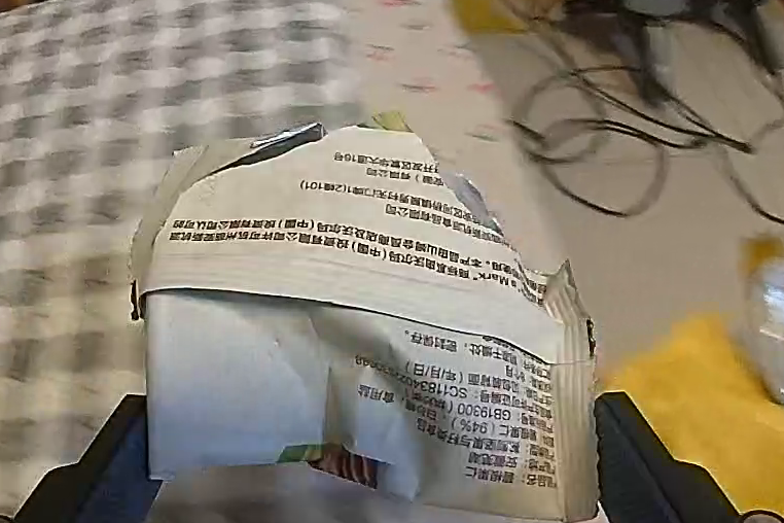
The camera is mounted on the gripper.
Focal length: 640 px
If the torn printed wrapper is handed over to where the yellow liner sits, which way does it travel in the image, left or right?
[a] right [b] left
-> a
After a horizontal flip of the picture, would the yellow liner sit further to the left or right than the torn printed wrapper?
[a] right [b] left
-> b
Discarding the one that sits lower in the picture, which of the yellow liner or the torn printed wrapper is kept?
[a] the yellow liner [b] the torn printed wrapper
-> b
